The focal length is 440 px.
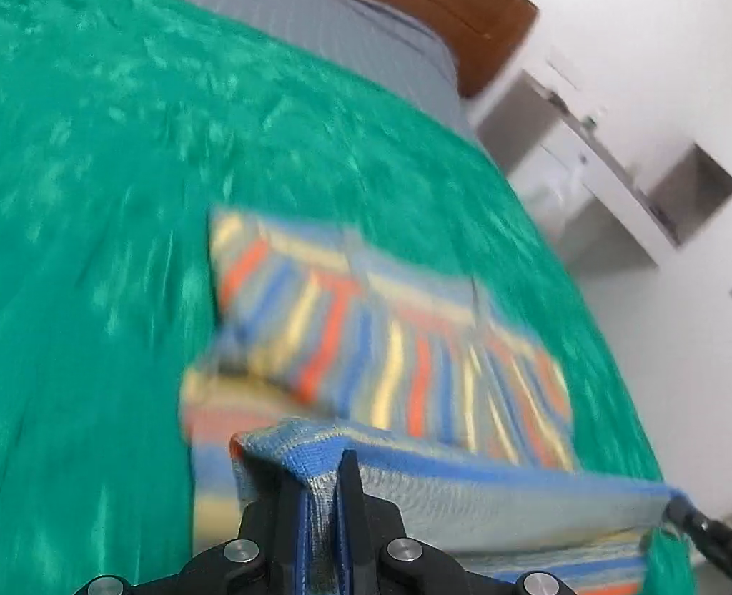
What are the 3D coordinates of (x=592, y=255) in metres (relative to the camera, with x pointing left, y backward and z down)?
(-1.442, -2.540, -0.296)

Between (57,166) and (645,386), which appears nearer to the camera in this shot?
(57,166)

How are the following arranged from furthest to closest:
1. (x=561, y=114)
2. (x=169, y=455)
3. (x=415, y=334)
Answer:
(x=561, y=114)
(x=415, y=334)
(x=169, y=455)

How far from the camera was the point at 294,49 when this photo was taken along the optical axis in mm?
847

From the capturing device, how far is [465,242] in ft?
1.98

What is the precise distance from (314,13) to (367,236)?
1.07 m

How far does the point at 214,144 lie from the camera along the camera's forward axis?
40.4 cm

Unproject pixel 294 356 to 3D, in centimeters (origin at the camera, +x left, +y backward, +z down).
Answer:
(4.6, -28.0, 3.8)

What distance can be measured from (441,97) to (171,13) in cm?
89.3

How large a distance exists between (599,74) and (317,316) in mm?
2296

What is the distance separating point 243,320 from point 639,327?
2.47 metres

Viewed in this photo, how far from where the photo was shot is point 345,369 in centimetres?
30.4

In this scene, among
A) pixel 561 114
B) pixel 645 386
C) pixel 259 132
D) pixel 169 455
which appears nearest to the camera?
pixel 169 455

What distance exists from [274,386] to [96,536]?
0.444ft

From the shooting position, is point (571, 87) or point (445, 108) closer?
point (445, 108)

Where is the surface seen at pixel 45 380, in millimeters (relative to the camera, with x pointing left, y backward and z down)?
(161, -177, 38)

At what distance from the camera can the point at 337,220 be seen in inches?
17.28

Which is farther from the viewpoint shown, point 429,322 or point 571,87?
point 571,87

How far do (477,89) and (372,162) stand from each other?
1438 millimetres

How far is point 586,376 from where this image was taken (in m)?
0.57

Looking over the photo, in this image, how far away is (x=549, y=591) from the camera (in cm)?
6.0

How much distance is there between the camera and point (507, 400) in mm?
397

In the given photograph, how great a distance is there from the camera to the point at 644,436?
0.58 metres
